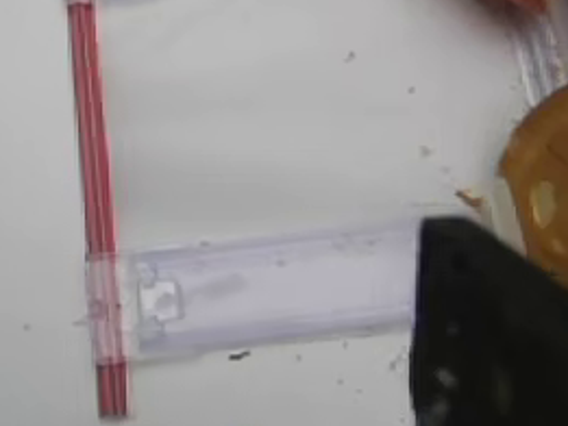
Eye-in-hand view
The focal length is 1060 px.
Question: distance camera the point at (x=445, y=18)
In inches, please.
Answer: I'd say 16.0 in.

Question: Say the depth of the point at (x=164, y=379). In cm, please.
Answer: It's roughly 38.0 cm from the lens.

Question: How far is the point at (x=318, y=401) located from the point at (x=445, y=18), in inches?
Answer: About 5.8 in.

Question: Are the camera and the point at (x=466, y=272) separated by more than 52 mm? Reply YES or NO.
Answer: YES

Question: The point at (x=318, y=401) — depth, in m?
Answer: Somewhere near 0.381 m.

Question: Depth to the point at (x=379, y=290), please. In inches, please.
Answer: Estimated at 15.3 in.

